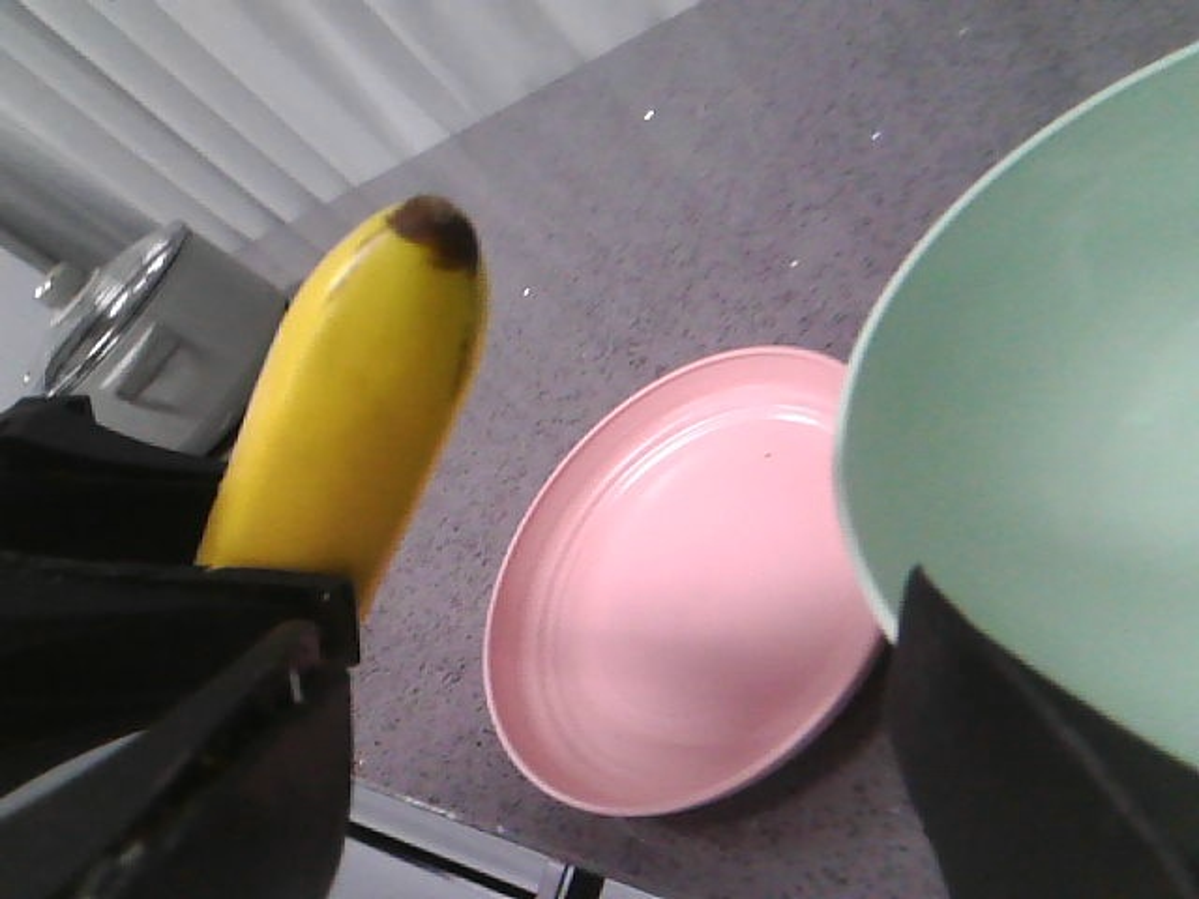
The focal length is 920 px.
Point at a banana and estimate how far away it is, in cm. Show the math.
Location: (371, 360)
Edges: (287, 567), (439, 198)
Size in pixels = √((439 − 287)² + (567 − 198)²) = 399 px
Actual size ≈ 7.5 cm
Distance = focal length × actual size ÷ size in pixels = 920 × 7.5 ÷ 399 = 17.3 cm
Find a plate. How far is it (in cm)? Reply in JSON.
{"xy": [680, 626], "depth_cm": 36.3}
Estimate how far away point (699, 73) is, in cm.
66.7
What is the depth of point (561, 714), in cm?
36.7
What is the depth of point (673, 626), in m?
0.366
